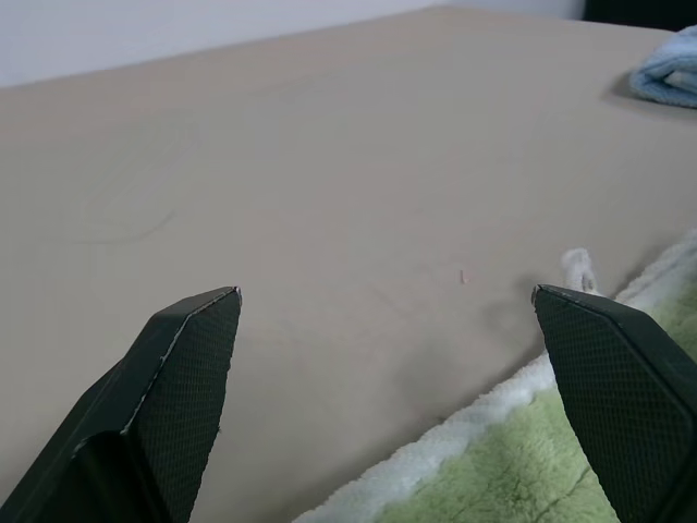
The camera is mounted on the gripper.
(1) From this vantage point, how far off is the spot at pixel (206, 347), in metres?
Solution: 0.082 metres
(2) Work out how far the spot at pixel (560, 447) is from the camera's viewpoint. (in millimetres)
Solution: 115 millimetres
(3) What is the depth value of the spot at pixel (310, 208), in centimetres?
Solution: 23.2 centimetres
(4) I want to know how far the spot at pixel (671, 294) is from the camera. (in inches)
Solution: 6.0 inches
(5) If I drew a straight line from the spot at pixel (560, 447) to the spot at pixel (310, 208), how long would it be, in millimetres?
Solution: 161 millimetres
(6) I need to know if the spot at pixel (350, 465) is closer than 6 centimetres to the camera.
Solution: no
